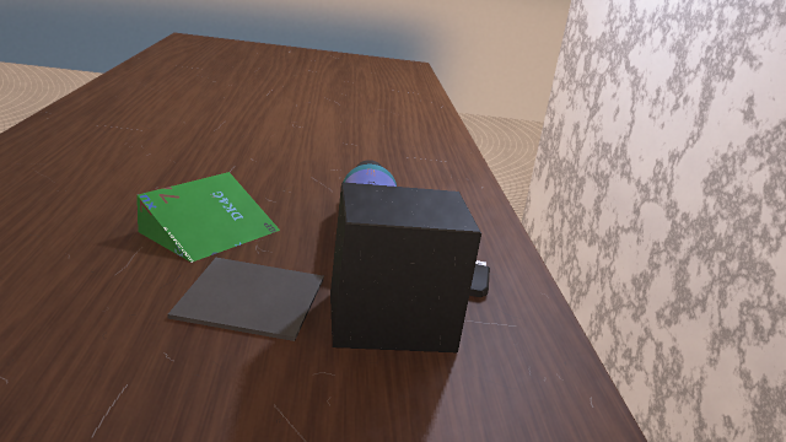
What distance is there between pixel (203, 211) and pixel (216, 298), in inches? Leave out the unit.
4
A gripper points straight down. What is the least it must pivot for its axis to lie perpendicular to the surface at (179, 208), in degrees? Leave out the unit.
26
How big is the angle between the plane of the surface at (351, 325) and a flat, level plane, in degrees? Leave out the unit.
90
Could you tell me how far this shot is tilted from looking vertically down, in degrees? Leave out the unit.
67
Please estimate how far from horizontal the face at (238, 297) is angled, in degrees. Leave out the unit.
0
